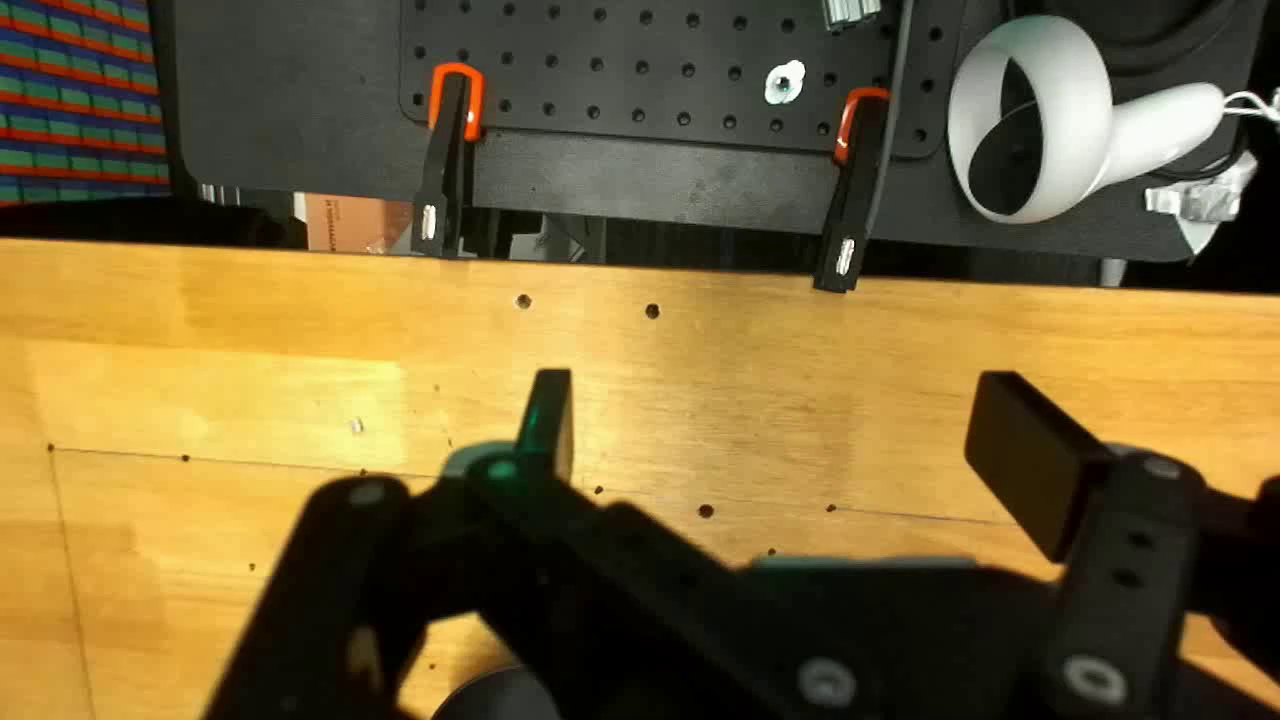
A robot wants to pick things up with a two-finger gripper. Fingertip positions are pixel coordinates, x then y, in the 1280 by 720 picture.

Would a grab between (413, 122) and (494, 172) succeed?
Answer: Yes

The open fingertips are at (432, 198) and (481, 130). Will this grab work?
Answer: No

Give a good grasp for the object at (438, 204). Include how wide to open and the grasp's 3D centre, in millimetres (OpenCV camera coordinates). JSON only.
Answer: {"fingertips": [[410, 165], [498, 175]], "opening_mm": 56, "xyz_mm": [-117, -119, 453]}

